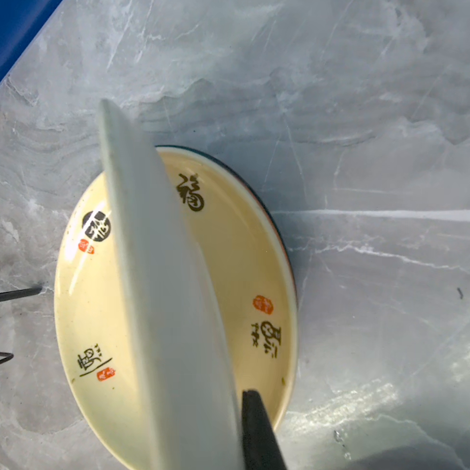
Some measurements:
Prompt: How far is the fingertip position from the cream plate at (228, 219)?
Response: 7.4 cm

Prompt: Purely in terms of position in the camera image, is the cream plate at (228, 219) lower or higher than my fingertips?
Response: higher

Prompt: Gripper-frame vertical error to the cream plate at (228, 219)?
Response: 2.2 cm up

